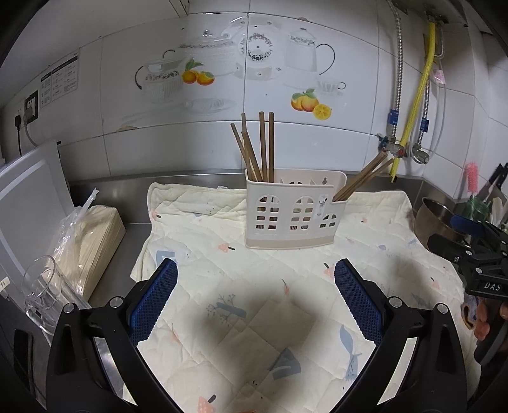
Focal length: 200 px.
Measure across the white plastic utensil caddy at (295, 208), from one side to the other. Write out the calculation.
Actual span ≈ 15.4 cm
Edge pixels: (295, 248), (297, 169)
Apparent span = √((297 - 295)² + (248 - 169)²) = 79 px
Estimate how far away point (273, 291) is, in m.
0.293
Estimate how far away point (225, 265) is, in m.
0.334
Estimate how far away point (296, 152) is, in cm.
43.1
